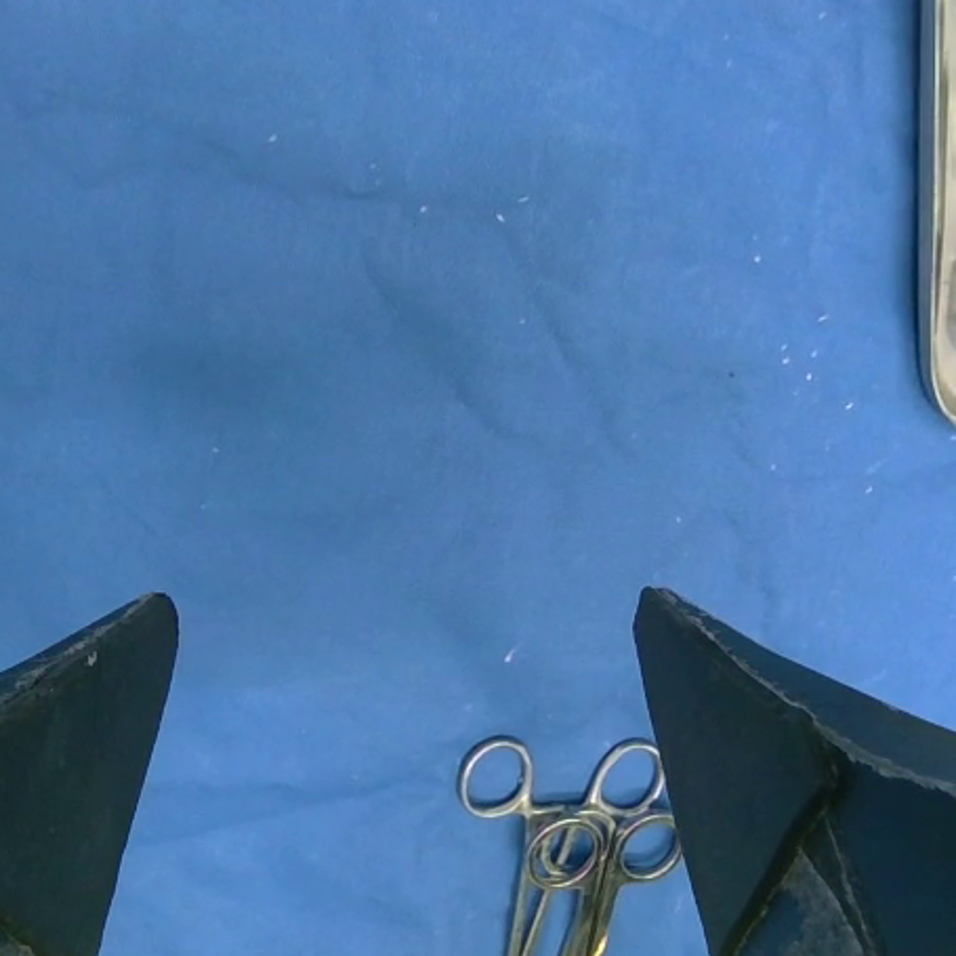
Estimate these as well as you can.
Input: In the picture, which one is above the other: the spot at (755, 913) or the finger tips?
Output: the finger tips
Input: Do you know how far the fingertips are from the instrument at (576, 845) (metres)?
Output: 0.169 m
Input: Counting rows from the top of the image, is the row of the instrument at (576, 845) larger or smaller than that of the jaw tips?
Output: larger
